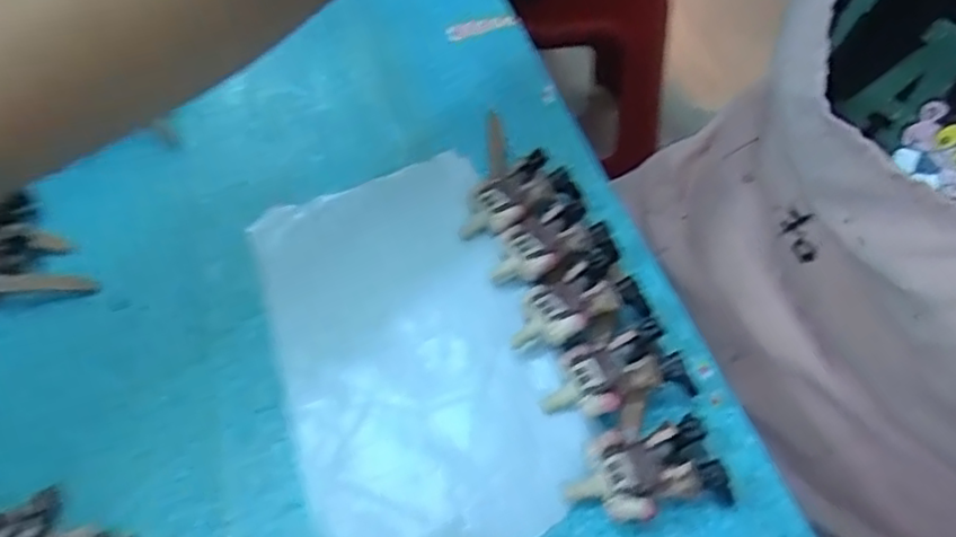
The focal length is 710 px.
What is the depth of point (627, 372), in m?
0.282
